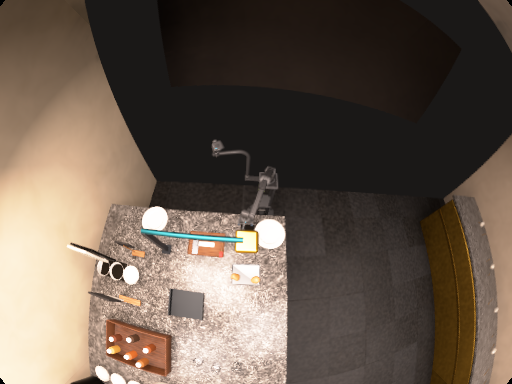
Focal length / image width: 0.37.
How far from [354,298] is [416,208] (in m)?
2.477

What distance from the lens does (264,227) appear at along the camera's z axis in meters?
1.601

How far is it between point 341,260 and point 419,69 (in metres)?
5.851

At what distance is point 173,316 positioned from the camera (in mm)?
1152

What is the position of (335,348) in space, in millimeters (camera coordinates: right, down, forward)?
(1061, 2088, 1777)

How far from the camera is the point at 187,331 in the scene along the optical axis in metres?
1.105

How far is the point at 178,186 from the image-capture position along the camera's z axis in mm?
2865

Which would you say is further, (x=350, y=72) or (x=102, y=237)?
(x=350, y=72)

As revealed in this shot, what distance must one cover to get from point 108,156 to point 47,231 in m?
1.046

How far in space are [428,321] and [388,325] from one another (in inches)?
44.15

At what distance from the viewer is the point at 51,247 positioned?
2.631 ft

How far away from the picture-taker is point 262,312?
1.242m

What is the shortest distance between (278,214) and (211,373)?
2.195 metres

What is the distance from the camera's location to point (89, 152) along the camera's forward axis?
127.1 centimetres

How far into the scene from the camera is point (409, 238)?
2666 mm

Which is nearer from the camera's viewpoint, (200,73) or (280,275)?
(280,275)

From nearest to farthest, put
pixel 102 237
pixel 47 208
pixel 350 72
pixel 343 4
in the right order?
pixel 47 208 → pixel 102 237 → pixel 343 4 → pixel 350 72

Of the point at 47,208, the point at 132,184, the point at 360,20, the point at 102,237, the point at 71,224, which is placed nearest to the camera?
the point at 47,208

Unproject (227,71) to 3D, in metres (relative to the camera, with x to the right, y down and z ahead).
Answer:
(-0.738, -3.119, 4.215)

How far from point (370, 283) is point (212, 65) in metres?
5.683

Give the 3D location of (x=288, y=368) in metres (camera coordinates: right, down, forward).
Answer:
(0.409, 2.219, 1.640)

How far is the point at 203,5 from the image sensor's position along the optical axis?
103.11 inches

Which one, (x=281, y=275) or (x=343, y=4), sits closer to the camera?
(x=281, y=275)
